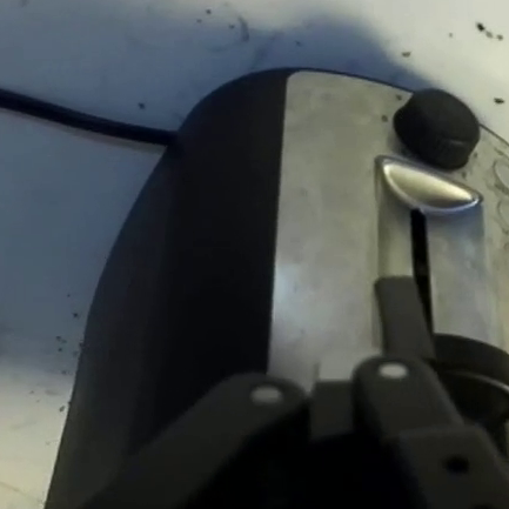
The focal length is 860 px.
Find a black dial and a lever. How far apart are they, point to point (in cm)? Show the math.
Black dial: at (436, 128), depth ≈ 27.8 cm
Lever: at (490, 367), depth ≈ 22.0 cm
Offset in the image plane ≈ 7.0 cm
Depth offset = 27.8 − 22.0 = 5.8 cm
Total distance = √(offset in the image plane² + depth offset²) = √(7.0² + 5.8²) = 9.1 cm
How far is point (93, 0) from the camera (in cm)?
30.1
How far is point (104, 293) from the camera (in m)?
0.37
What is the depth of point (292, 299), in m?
0.23
